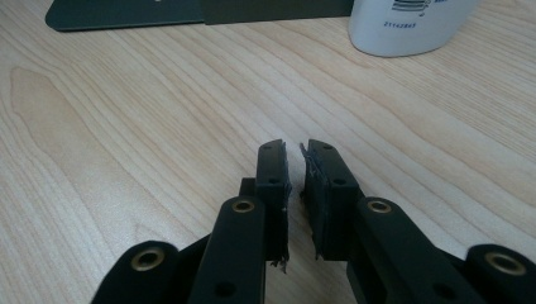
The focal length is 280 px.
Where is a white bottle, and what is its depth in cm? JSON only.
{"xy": [398, 28], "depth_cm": 12.7}
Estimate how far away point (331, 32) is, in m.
0.153
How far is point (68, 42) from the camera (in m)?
0.162
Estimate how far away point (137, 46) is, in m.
0.157
